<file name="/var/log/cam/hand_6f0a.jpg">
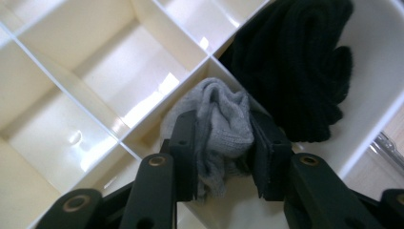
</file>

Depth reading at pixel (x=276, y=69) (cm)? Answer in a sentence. The z-distance from the camera to pixel (x=276, y=69) is 9 cm.
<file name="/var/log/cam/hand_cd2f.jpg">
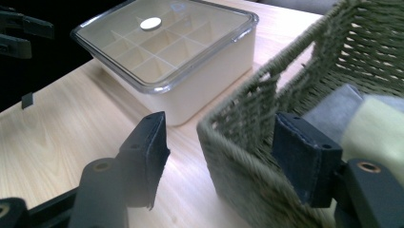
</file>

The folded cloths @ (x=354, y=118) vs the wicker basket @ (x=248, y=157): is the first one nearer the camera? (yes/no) no
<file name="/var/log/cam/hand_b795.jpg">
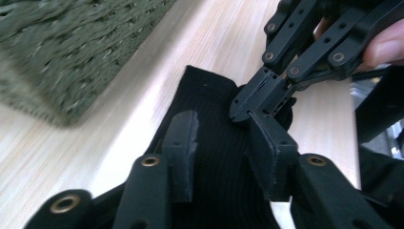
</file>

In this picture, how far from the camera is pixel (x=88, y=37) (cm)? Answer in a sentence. Pixel (x=88, y=37) is at a depth of 11 cm.
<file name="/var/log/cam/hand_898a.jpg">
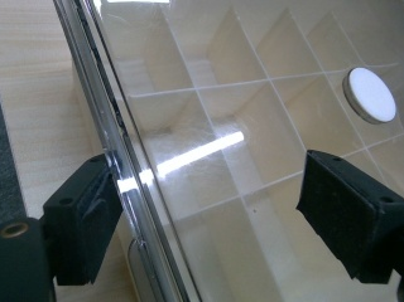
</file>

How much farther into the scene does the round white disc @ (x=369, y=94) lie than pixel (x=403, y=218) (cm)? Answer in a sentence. Along the optical axis, the round white disc @ (x=369, y=94) is offset behind pixel (x=403, y=218) by 9 cm.
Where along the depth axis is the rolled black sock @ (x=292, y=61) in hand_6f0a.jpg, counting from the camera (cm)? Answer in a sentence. The distance between the camera and the rolled black sock @ (x=292, y=61) in hand_6f0a.jpg comes out to 8 cm.
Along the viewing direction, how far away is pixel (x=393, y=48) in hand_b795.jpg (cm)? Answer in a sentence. The camera sees pixel (x=393, y=48) in hand_b795.jpg at a depth of 11 cm.
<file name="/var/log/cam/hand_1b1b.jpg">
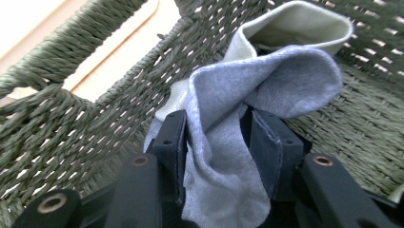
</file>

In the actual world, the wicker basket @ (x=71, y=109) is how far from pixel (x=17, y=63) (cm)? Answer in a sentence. The straight-line distance between the wicker basket @ (x=71, y=109) and pixel (x=17, y=63) is 4 cm.
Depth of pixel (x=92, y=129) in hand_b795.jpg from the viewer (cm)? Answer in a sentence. The camera depth at pixel (x=92, y=129) in hand_b795.jpg is 13 cm.
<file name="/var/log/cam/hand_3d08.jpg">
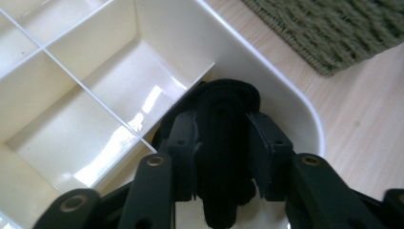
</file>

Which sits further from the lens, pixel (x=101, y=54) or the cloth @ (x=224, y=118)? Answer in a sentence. Comparing the cloth @ (x=224, y=118) with pixel (x=101, y=54), the object at greater depth is pixel (x=101, y=54).
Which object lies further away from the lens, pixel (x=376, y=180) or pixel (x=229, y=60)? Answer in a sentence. Of the two, pixel (x=376, y=180) and pixel (x=229, y=60), the farther is pixel (x=376, y=180).
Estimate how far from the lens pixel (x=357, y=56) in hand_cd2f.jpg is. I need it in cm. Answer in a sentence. Looking through the camera, pixel (x=357, y=56) in hand_cd2f.jpg is about 27 cm away.
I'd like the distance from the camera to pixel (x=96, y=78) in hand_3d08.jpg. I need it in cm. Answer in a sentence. From where the picture was taken, pixel (x=96, y=78) in hand_3d08.jpg is about 14 cm away.
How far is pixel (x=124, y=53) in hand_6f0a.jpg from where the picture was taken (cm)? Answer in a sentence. Pixel (x=124, y=53) in hand_6f0a.jpg appears at a camera distance of 14 cm.
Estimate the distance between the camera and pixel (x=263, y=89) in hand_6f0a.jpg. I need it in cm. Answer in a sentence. From where the picture was taken, pixel (x=263, y=89) in hand_6f0a.jpg is about 9 cm away.
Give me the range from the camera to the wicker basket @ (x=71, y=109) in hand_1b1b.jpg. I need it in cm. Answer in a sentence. The wicker basket @ (x=71, y=109) in hand_1b1b.jpg sits 12 cm from the camera.
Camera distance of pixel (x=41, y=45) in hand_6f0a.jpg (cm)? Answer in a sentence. Pixel (x=41, y=45) in hand_6f0a.jpg has a depth from the camera of 10 cm.
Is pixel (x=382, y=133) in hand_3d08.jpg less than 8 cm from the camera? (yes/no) no
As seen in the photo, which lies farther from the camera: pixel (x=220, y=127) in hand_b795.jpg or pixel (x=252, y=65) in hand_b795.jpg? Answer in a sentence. Depth comparison of pixel (x=220, y=127) in hand_b795.jpg and pixel (x=252, y=65) in hand_b795.jpg: the farther is pixel (x=252, y=65) in hand_b795.jpg.
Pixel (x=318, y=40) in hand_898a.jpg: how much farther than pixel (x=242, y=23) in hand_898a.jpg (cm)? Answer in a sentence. Along the optical axis, pixel (x=318, y=40) in hand_898a.jpg is offset behind pixel (x=242, y=23) in hand_898a.jpg by 5 cm.
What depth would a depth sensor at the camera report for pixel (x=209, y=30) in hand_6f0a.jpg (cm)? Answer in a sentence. Pixel (x=209, y=30) in hand_6f0a.jpg sits 15 cm from the camera.
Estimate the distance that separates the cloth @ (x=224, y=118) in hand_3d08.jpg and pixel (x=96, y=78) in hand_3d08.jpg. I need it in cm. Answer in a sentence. The direct distance between the cloth @ (x=224, y=118) in hand_3d08.jpg and pixel (x=96, y=78) in hand_3d08.jpg works out to 11 cm.
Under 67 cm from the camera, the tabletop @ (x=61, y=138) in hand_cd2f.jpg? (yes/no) yes
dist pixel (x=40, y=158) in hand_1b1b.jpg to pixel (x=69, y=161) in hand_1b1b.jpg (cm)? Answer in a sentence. Measured point to point, pixel (x=40, y=158) in hand_1b1b.jpg and pixel (x=69, y=161) in hand_1b1b.jpg are 2 cm apart.
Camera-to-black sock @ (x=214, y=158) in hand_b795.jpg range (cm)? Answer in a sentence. Along the camera's viewing axis, the black sock @ (x=214, y=158) in hand_b795.jpg is 12 cm out.
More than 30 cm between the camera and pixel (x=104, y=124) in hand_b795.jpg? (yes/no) no
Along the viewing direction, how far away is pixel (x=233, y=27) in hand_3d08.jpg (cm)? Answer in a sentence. The distance from the camera to pixel (x=233, y=27) in hand_3d08.jpg is 18 cm.
